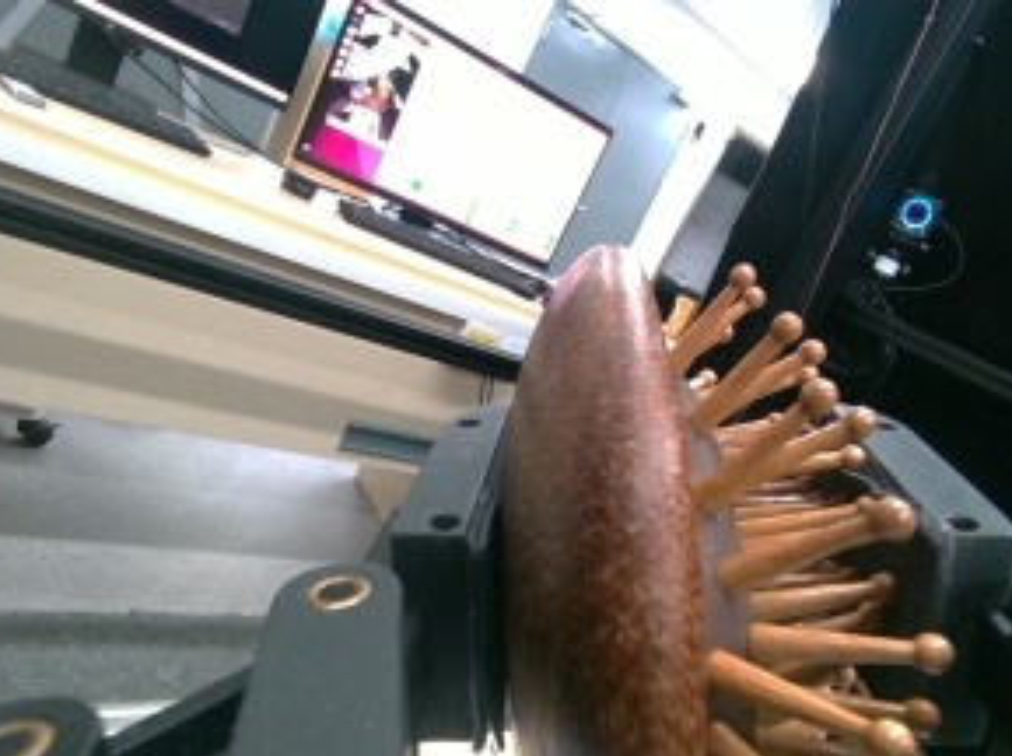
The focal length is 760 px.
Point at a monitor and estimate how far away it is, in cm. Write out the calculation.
Location: (428, 131)
Opposite edges: (317, 74), (574, 203)
Size in pixels = √((574 − 317)² + (203 − 74)²) = 288 px
Physical size ≈ 60.7 cm
Distance = focal length × physical size ÷ size in pixels = 760 × 60.7 ÷ 288 = 160.2 cm
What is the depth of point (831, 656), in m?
0.08
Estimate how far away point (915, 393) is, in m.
1.38
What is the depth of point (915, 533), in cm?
8.3
